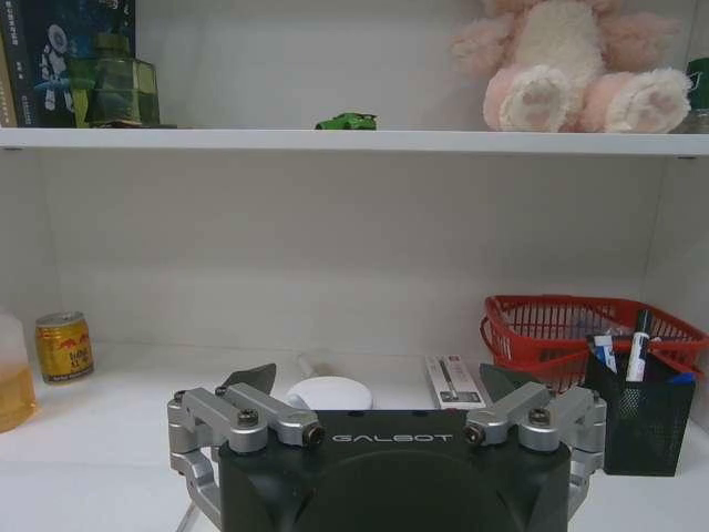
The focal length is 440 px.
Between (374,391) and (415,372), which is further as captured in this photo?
(415,372)

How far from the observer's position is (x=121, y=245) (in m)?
0.721

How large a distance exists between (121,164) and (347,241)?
377 millimetres

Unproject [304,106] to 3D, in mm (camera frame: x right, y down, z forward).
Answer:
(-78, -245, 646)

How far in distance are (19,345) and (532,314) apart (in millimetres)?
705

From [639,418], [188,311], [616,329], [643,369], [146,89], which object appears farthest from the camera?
[188,311]

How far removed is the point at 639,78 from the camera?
418 millimetres

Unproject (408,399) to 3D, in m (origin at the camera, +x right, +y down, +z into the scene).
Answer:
(0.071, 0.175, 0.603)

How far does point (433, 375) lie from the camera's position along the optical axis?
0.625 meters

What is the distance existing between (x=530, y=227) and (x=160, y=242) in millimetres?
590

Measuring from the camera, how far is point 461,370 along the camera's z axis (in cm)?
63.6

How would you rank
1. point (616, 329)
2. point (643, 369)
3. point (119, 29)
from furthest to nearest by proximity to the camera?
point (616, 329)
point (119, 29)
point (643, 369)

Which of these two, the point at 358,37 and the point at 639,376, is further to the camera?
the point at 358,37

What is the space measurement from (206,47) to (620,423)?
0.717 meters

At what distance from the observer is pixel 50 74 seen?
50.6 centimetres

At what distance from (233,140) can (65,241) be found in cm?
47.7

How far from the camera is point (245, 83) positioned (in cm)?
64.4

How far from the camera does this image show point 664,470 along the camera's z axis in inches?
18.01

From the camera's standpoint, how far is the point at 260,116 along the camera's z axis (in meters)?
0.654

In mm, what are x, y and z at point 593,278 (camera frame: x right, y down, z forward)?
(370, 10, 680)

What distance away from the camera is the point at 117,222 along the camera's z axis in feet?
2.332

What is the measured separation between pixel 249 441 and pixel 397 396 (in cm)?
51.0
